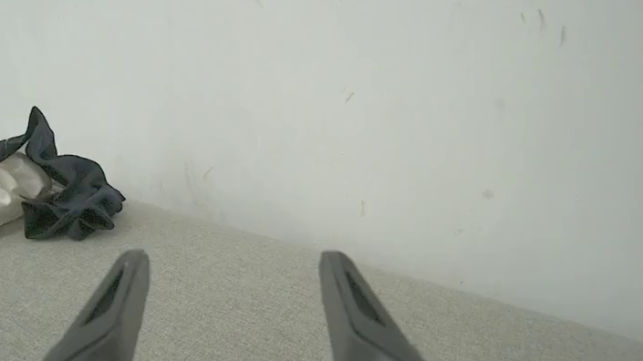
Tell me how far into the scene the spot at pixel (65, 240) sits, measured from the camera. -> About 15.7 in from the camera.
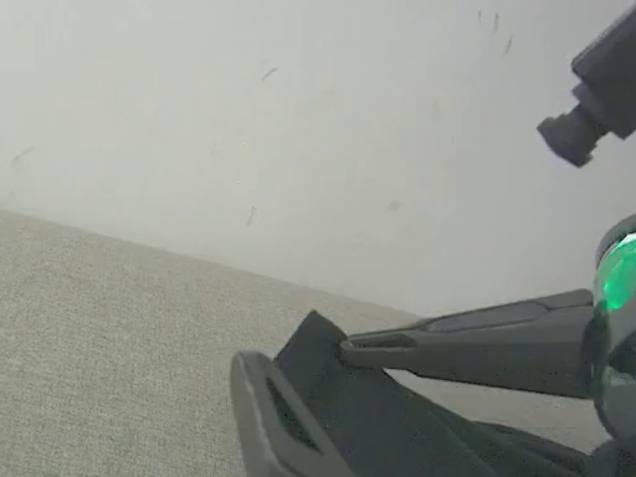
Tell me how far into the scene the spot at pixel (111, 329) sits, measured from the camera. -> About 12.2 in from the camera.
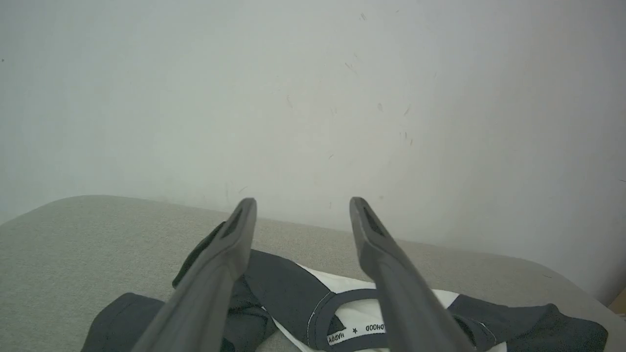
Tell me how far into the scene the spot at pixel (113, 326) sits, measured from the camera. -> About 7.8 in from the camera.
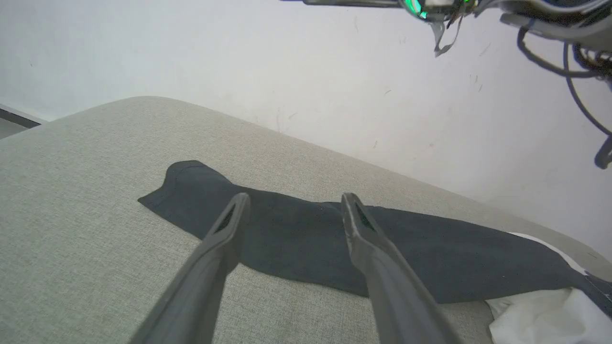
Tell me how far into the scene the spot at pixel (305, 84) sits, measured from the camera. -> About 22.3 in from the camera.
